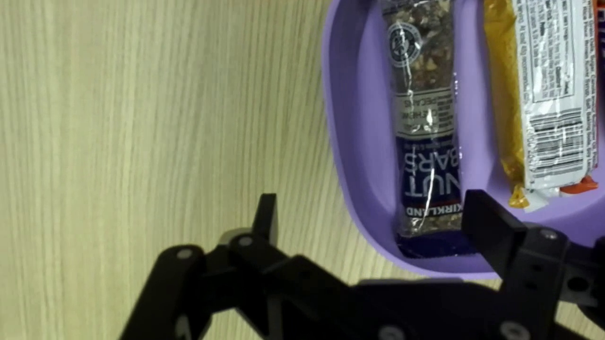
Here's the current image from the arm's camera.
Operator: Estimate the real-world distance between the spot at pixel (126, 218) and the spot at pixel (509, 164). Report lengths in cm.
Robot: 23.7 cm.
Operator: Estimate the real-world distance between the spot at pixel (572, 61) and the nut bar near (427, 113). Report lengths in cm.
Robot: 6.8 cm.
Operator: Estimate the real-world distance between the spot at pixel (240, 108) and the spot at pixel (101, 20). Report lengths in cm.
Robot: 9.3 cm.
Operator: Estimate the real-world distance between the spot at pixel (113, 151) and the spot at pixel (212, 237). Report lengths in cm.
Robot: 8.4 cm.
Operator: What distance separates the nut bar near (427, 113) from the camera (cm)?
Robot: 18.9 cm.
Operator: The spot at pixel (572, 61) is how far from the camera (cm)?
Robot: 16.4 cm.
